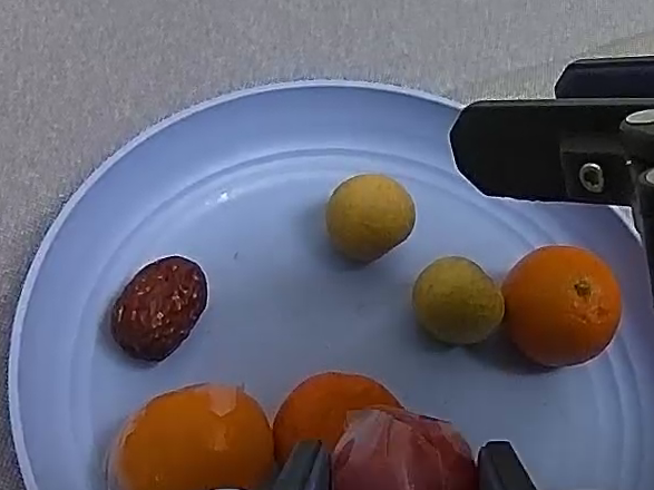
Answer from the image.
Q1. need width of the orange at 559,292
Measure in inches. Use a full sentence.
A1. The true width of the orange at 559,292 is 1.4 in.

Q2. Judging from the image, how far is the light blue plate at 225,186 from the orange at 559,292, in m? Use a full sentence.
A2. Going straight from the light blue plate at 225,186 to the orange at 559,292 covers 0.109 m.

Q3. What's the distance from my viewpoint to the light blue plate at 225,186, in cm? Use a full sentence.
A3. The light blue plate at 225,186 is at a depth of 25.9 cm.

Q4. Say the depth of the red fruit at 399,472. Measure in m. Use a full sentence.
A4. The range from the camera to the red fruit at 399,472 is 0.137 m.

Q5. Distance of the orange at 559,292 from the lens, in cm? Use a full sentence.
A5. Measured from the camera, the orange at 559,292 is 24.4 cm away.

